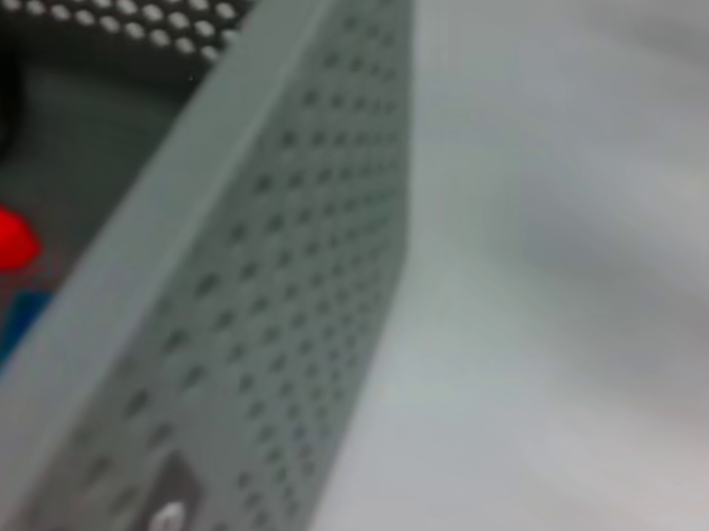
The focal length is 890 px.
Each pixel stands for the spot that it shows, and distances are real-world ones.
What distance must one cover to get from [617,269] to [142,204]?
0.682 feet

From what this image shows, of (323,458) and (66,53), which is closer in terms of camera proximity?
(323,458)

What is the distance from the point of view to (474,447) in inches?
9.85

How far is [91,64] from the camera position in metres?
0.33

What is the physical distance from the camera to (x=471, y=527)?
0.24 m

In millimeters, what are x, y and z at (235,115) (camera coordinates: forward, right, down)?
(113, -15, -19)

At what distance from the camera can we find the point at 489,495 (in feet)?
0.80

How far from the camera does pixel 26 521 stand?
0.10 metres

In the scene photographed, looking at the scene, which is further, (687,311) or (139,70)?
(139,70)

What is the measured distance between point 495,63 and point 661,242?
0.10 metres

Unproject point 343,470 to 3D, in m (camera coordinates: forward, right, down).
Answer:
(0.248, -0.003, 0.057)

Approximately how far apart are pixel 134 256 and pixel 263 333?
2.30 inches

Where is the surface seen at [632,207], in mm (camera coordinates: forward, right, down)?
(296, 91, -19)

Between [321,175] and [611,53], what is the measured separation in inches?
8.30

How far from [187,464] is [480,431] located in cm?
13.0

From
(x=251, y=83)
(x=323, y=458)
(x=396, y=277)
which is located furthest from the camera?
(x=396, y=277)

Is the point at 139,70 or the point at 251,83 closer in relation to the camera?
the point at 251,83

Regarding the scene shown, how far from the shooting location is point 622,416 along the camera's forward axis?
0.25 metres

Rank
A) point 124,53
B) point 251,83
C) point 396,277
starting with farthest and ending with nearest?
point 124,53, point 396,277, point 251,83

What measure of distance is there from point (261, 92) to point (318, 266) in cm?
6.8

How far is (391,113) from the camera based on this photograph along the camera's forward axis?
205mm

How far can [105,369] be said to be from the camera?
0.09m

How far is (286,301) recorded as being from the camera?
16.5 cm
